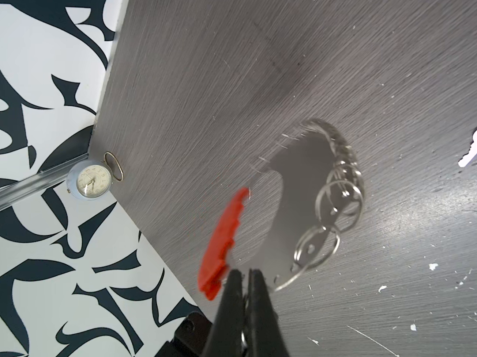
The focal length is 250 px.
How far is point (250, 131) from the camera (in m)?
0.35
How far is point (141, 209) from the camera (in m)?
0.62
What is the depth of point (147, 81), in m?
0.42
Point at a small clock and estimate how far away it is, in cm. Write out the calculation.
Location: (90, 177)
Edge pixels: (87, 159), (100, 197)
Apparent span = sqrt((100 - 87)^2 + (197 - 159)^2) = 40 px
True span: about 8.7 cm
Depth = focal length * true span / apparent span = 250 * 8.7 / 40 = 54.4 cm
